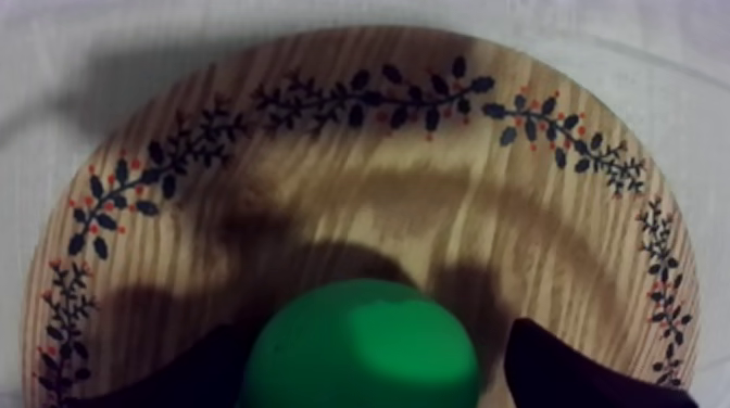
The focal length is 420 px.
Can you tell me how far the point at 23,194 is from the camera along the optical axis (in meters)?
0.129
